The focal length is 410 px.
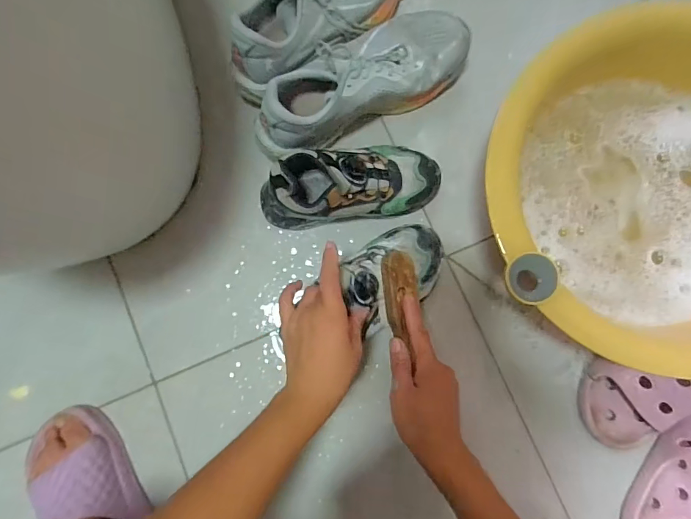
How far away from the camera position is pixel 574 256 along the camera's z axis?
46.8 centimetres

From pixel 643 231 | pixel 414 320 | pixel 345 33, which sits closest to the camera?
pixel 414 320

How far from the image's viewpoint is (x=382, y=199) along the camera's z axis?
486 millimetres

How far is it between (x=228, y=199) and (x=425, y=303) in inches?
11.35

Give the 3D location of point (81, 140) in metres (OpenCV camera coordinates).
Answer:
(-0.291, -0.132, 0.457)

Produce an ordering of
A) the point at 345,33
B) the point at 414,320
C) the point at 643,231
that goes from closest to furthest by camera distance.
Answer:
the point at 414,320
the point at 643,231
the point at 345,33

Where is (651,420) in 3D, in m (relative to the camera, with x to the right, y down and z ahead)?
(0.341, 0.179, 0.461)

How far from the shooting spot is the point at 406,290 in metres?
0.437

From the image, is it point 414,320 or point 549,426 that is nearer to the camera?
point 414,320

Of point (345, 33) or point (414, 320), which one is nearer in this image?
point (414, 320)

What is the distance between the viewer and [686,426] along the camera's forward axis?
0.474m

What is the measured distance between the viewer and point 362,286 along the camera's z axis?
438mm

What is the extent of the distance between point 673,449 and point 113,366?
667 millimetres

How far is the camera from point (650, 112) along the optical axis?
19.08 inches

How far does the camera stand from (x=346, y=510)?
19.41 inches

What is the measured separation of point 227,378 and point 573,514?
1.441 ft

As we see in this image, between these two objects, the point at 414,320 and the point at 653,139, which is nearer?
the point at 414,320

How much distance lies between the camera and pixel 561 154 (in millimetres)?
482

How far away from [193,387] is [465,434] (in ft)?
1.091

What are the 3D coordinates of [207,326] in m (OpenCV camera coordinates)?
(-0.173, 0.083, 0.519)

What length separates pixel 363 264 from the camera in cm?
46.6

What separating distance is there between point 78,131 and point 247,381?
342mm

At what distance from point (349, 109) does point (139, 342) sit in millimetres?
381
